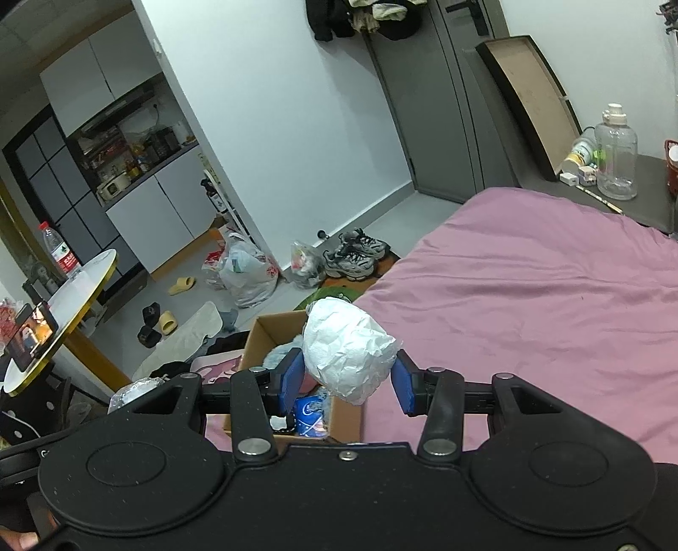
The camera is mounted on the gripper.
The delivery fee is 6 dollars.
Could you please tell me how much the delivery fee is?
The delivery fee is 6 dollars.
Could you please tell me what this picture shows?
A black two-jawed gripper holds a crumpled white item in a small home, with a bed, a door and a kitchen area in view.
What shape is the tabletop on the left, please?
Round, with a curved edge
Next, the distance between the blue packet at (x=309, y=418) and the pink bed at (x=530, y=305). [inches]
14.1
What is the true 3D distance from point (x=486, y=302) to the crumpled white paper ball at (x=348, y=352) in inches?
15.9
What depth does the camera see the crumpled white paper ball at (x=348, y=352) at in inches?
4.7
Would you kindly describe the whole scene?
The view is tilted and shows a lived-in room with a pink-covered bed on the right and a grey door behind it. Shoes, slippers, bags and a cardboard box are on the floor, and a kitchen area with white cabinets is at the upper left. In the foreground, a black gripper with blue pads holds something white and crumpled.
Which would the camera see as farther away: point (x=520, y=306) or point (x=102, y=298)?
point (x=102, y=298)
